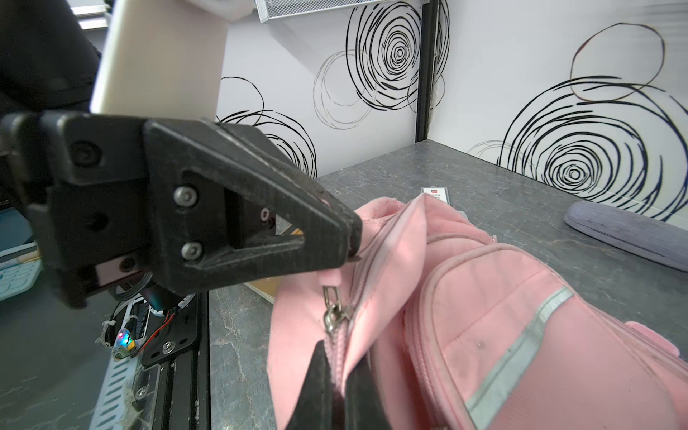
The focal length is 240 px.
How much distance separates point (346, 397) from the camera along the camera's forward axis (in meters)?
0.07

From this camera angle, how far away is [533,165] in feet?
1.90

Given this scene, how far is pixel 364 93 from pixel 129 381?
0.76 m

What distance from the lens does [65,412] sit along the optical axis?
0.955 feet

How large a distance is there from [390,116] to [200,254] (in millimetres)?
785

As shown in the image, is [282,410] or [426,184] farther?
[426,184]

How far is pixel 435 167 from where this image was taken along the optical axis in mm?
646

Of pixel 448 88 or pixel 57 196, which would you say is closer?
pixel 57 196

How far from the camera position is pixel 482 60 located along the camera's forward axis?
0.62 metres

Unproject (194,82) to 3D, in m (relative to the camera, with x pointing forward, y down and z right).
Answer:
(0.113, -0.058, -0.066)

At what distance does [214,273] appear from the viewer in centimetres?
9.6

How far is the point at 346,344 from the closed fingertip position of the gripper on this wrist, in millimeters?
16

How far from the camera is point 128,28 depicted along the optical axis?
85mm

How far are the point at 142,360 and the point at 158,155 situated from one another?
0.37 meters

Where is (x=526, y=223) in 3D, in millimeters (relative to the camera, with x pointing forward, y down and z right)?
(443, 17, 352)

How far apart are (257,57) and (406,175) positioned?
45.0 cm

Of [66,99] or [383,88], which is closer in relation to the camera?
[66,99]

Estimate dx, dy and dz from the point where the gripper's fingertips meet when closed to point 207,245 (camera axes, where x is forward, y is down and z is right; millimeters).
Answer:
(9, -38, -54)

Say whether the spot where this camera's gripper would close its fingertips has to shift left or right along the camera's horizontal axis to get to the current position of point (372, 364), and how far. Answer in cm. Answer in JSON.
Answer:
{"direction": "right", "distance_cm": 1.9}

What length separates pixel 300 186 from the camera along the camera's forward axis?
0.289 feet

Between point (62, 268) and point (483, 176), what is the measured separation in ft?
2.25

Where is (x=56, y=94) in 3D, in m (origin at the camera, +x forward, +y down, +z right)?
(0.118, -0.055, -0.137)

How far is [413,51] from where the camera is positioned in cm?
72.3

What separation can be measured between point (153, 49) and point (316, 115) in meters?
0.62

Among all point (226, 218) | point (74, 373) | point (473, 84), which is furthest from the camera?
point (473, 84)

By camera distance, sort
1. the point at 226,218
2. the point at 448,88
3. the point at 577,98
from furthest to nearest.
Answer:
the point at 448,88 > the point at 577,98 > the point at 226,218

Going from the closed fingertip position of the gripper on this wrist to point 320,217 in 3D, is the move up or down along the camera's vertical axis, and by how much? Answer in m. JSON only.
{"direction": "up", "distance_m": 0.049}
